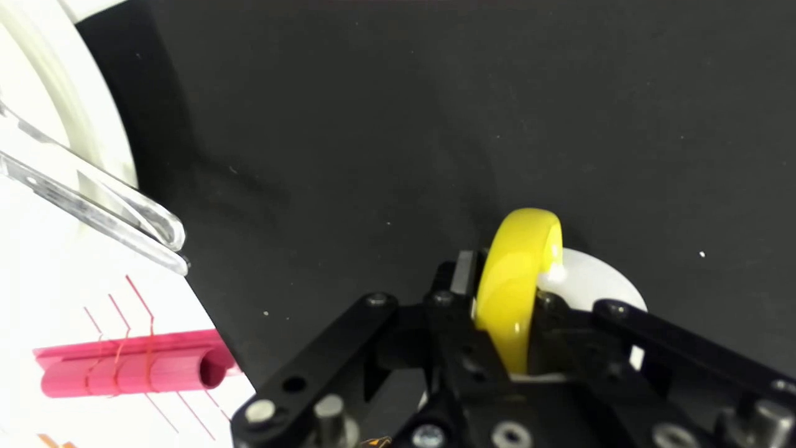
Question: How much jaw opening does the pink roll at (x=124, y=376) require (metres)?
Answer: I'd estimate 0.042 m.

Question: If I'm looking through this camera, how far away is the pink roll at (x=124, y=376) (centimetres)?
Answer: I'd say 29.2 cm.

